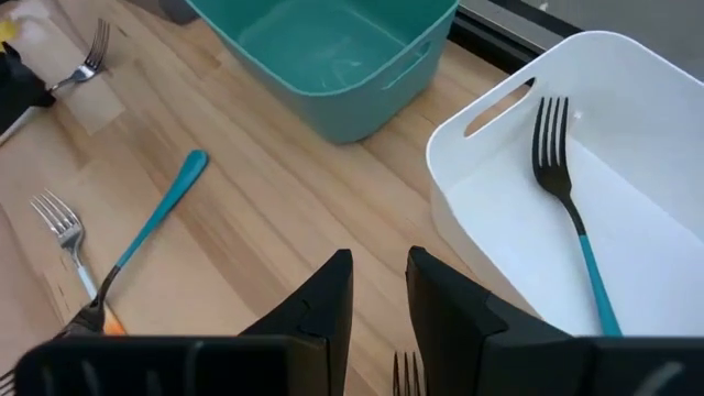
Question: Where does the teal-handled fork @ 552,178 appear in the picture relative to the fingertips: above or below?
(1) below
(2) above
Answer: (2) above

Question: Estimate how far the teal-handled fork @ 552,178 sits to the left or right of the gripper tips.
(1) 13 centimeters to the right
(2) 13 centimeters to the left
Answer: (1) 13 centimeters to the right

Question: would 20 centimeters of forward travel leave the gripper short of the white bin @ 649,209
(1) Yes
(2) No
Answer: (2) No

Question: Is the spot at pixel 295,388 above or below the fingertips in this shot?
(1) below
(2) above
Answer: (1) below

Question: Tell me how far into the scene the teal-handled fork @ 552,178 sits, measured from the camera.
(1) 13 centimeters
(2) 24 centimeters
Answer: (2) 24 centimeters

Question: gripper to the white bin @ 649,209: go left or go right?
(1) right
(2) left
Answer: (1) right

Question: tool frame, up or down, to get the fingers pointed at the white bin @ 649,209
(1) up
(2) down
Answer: (2) down

